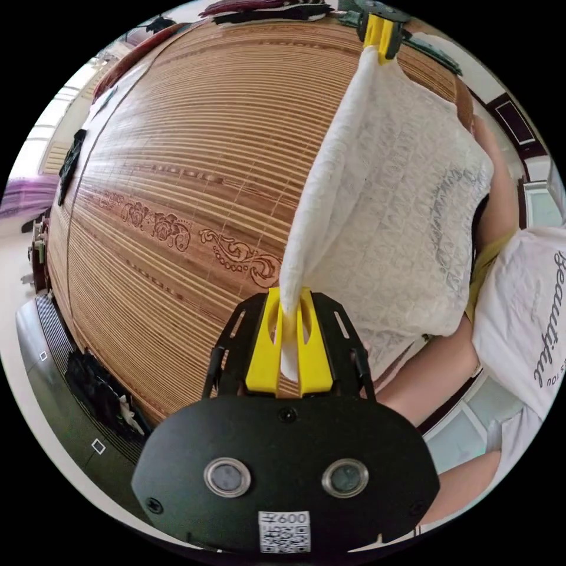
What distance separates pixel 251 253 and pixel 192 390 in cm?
47.4

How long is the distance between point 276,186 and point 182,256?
0.247 m

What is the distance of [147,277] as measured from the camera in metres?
0.349

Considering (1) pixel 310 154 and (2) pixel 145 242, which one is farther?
(2) pixel 145 242

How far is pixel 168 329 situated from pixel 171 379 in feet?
0.681

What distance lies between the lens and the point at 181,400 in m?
0.444

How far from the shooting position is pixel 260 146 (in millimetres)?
252

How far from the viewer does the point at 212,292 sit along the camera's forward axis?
0.332 meters

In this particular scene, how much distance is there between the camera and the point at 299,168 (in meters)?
0.257

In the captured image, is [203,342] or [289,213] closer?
[289,213]

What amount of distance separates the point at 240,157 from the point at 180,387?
665 millimetres

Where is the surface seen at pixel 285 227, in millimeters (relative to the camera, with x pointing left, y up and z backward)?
(3, 110, -284)

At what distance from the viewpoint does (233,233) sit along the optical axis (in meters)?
0.297

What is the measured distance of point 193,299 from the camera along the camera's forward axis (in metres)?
0.343

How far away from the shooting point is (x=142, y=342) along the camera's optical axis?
0.408 meters

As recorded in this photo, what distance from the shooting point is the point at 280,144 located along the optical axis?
24.8cm

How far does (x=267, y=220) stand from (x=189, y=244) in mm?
179

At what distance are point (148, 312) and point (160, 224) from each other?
0.817ft

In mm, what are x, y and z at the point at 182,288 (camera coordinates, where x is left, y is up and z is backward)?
(241, 2, -340)

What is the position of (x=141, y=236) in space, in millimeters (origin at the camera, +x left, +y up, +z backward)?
(383, 139, -324)
